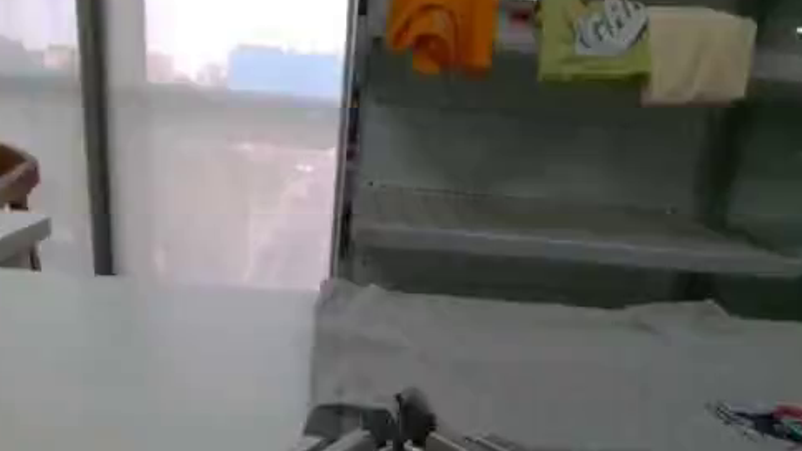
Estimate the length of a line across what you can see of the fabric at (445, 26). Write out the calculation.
Actual size ≈ 17.8 cm
Opposite edges: (390, 26), (496, 26)
Size in pixels = 496 - 390 = 106 px
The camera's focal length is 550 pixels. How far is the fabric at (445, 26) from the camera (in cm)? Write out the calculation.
Depth = focal length · actual size / size in pixels = 550 · 17.8 / 106 = 92.4 cm
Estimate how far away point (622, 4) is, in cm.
92.7
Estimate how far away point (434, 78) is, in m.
1.286
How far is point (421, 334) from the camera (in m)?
0.414
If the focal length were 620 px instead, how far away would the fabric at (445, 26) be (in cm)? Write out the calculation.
Depth = focal length · actual size / size in pixels = 620 · 17.8 / 106 = 104.1 cm
